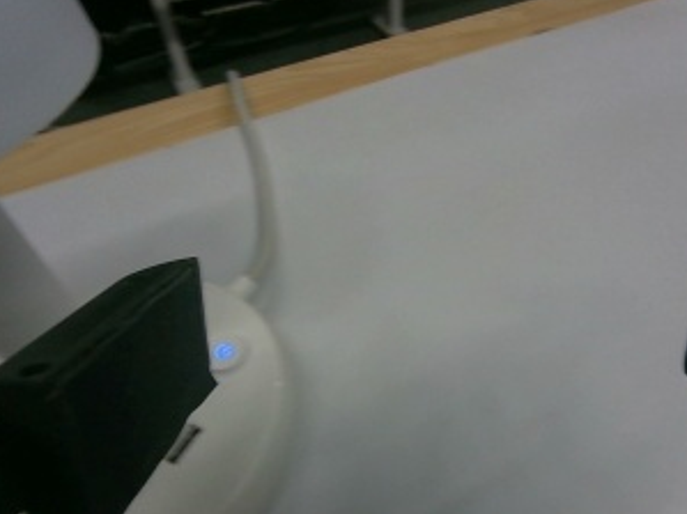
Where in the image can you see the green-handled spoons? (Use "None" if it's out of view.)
None
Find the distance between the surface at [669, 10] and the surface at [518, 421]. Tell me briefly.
The real-world distance between the surface at [669, 10] and the surface at [518, 421] is approximately 17.4 inches.
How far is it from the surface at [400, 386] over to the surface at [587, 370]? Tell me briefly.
The surface at [587, 370] lies at a distance from the surface at [400, 386] of about 3.1 inches.
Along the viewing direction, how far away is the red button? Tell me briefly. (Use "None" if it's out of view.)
None
